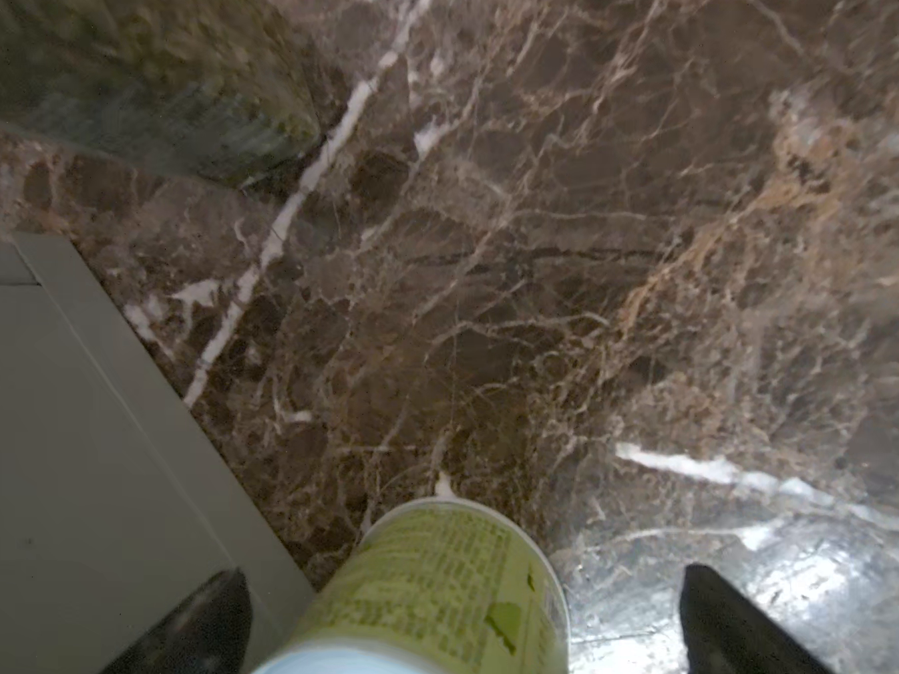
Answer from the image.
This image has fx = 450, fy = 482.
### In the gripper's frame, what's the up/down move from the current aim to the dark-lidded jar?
Up by 0.095 m.

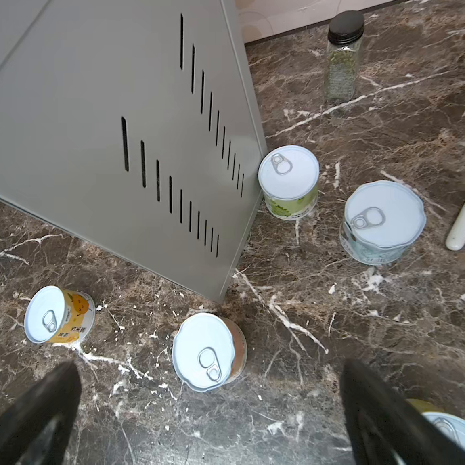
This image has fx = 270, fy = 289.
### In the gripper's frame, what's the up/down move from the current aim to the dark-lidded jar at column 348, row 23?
Up by 0.141 m.

